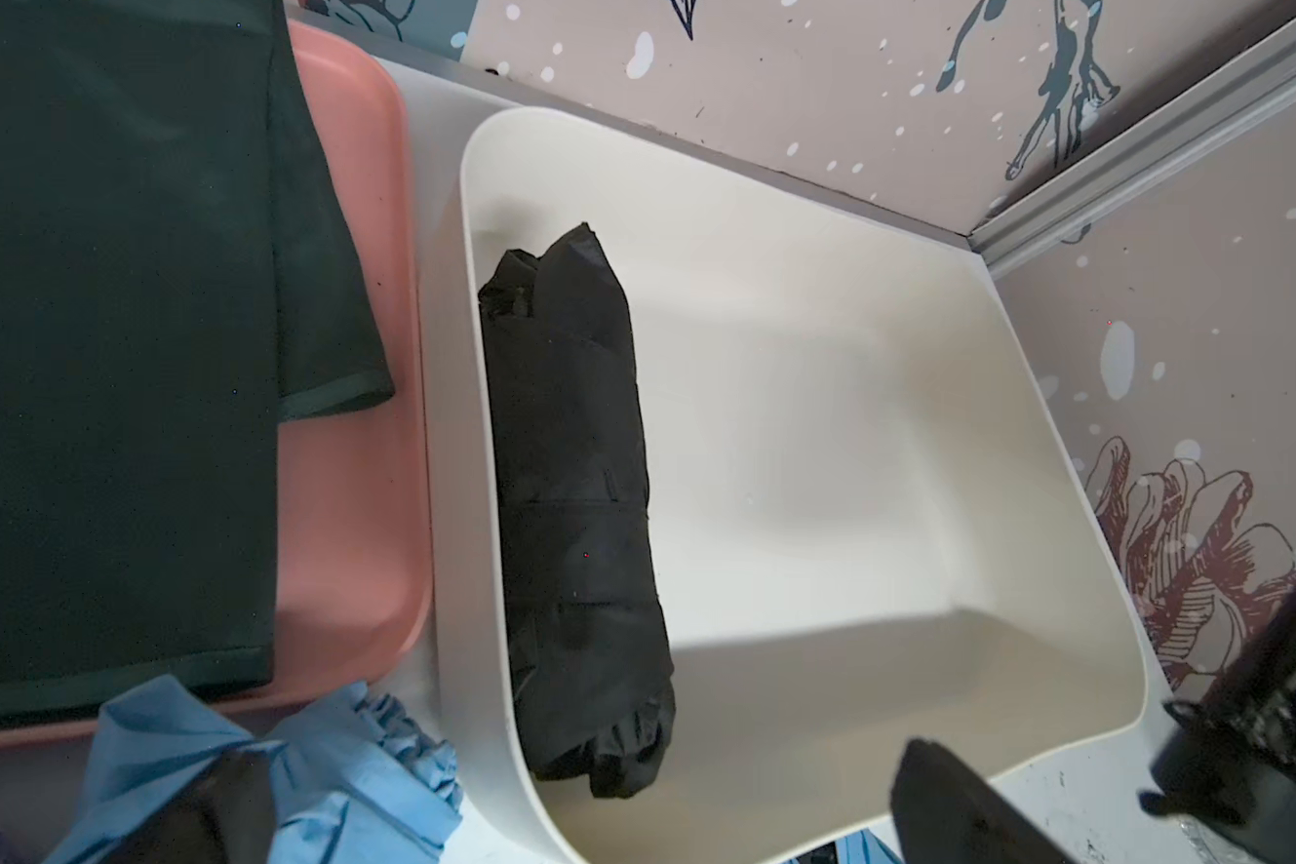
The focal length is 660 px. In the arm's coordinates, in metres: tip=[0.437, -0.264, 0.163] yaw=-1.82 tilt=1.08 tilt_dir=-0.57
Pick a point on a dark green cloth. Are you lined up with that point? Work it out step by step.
Dark green cloth: at (17, 335)
Where the gripper would land, going straight down: (397, 788)
Offset right in the image ≈ -0.119 m
Offset up in the image ≈ 0.112 m
Image right, in the arm's axes = (cos(yaw), sin(yaw)) = (cos(-1.82), sin(-1.82)) = (-0.247, -0.969)
Image up, in the arm's axes = (-sin(yaw), cos(yaw)) = (0.969, -0.247)
Move = offset right × image right + offset up × image up = -0.119 × (-0.247, -0.969) + 0.112 × (0.969, -0.247) = (0.138, 0.088) m
Goal = tip + move = (0.437, -0.264) + (0.138, 0.088) = (0.575, -0.176) m
Distance to move = √(0.138² + 0.088²) = 0.164 m
Lined up (within 0.02 m)? 0.164 ≥ 0.02, so no
